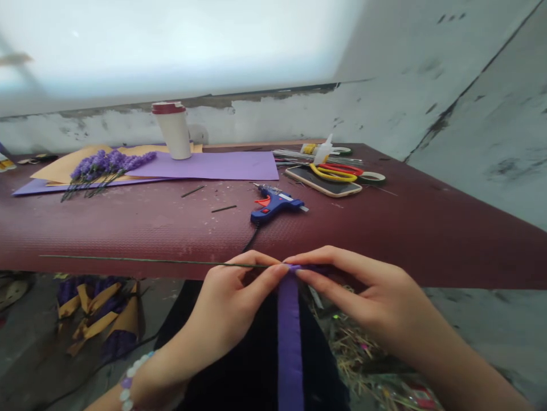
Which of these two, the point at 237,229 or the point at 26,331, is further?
the point at 26,331

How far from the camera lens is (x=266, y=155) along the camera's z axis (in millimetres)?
577

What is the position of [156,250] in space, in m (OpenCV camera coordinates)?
(-0.174, 0.092, 0.237)

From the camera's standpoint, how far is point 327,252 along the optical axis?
18.2 centimetres

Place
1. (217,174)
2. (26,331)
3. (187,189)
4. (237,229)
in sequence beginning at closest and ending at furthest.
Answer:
(237,229) → (187,189) → (217,174) → (26,331)

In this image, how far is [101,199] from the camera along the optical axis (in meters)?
0.313

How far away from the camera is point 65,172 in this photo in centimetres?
35.1

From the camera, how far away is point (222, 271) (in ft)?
0.531

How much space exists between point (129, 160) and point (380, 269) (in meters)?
0.630

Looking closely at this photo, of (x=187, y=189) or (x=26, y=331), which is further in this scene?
(x=26, y=331)

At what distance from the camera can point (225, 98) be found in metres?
0.604

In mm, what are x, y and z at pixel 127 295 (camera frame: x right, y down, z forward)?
(-770, 651, 798)

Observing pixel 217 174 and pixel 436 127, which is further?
pixel 436 127

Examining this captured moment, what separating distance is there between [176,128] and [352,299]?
57.0 cm

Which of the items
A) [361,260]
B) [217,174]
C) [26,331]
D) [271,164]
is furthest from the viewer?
[26,331]

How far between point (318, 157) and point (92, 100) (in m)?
0.796

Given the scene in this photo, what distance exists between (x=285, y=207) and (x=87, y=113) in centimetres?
83.6

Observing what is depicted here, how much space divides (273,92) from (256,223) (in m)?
0.646

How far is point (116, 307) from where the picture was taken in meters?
0.679

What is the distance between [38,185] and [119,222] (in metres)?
0.347

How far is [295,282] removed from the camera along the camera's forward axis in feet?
0.608

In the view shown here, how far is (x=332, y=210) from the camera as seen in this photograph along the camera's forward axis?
37.4cm

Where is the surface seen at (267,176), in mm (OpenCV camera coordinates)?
(-19, -94, 464)
